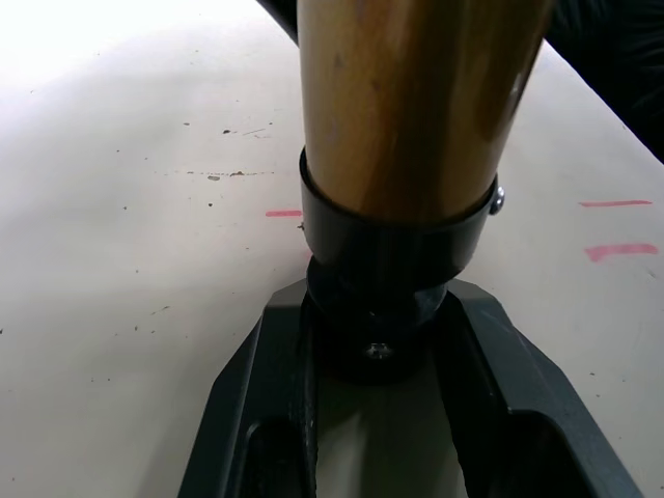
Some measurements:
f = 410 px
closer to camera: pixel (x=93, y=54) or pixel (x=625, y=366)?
pixel (x=625, y=366)
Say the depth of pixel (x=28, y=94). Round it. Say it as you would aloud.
eighteen centimetres
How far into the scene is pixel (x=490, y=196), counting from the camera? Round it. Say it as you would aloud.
six centimetres
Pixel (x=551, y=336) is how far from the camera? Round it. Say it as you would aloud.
ten centimetres
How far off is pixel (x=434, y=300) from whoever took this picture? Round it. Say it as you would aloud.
eight centimetres
